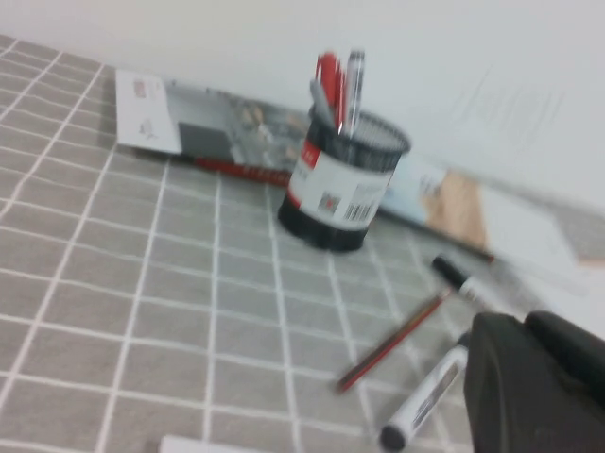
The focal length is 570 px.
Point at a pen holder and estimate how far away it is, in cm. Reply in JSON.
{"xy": [341, 175], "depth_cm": 45.8}
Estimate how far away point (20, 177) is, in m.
0.434
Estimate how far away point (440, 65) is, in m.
0.735
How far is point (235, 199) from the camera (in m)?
0.518
